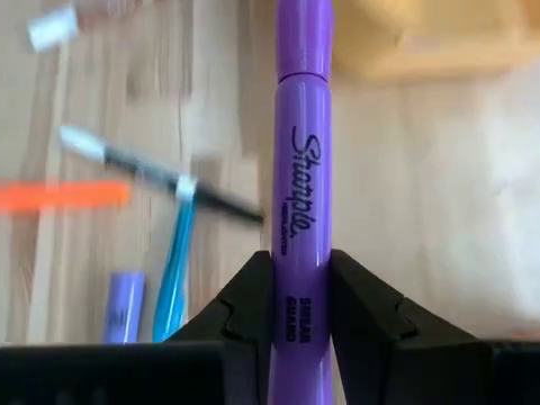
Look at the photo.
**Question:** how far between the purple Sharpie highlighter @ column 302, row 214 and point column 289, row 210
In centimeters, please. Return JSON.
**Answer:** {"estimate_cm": 0.3}

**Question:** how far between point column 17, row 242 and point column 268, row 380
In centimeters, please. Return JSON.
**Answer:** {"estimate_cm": 19.3}

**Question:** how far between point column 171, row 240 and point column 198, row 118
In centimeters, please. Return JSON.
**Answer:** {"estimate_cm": 8.4}

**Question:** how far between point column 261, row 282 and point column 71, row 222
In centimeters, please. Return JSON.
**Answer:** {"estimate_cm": 17.8}

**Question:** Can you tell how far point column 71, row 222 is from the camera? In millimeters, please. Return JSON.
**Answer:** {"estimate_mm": 216}

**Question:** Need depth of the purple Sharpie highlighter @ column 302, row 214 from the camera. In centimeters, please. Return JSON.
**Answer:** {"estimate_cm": 8.9}

